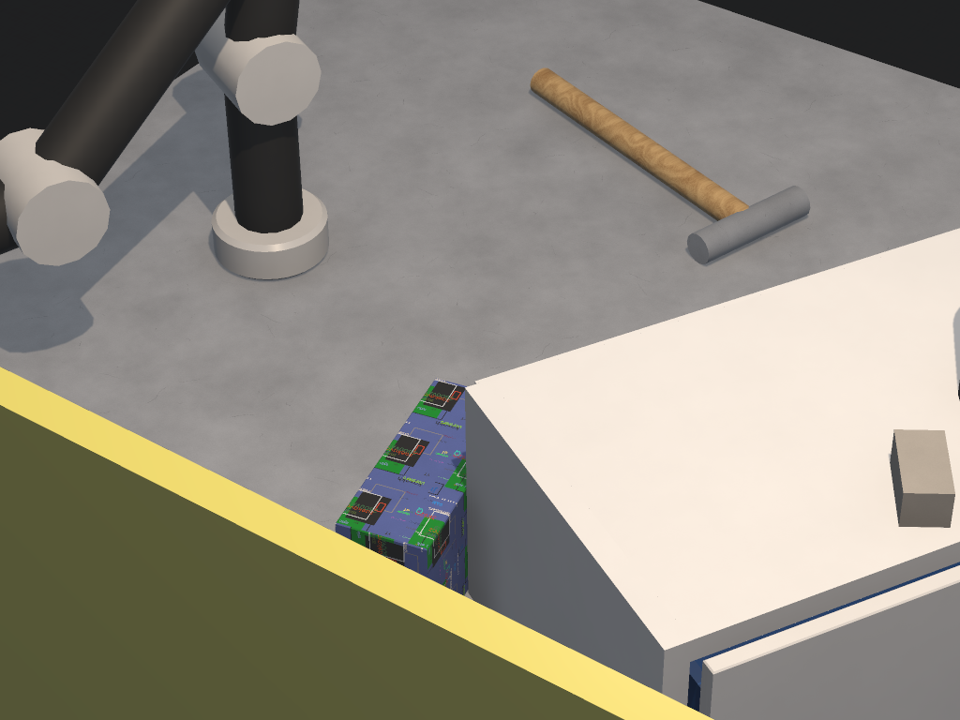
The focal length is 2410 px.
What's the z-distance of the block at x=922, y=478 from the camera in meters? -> 1.43 meters
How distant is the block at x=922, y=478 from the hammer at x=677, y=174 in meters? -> 0.63 meters
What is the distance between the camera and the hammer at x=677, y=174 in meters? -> 2.00 meters
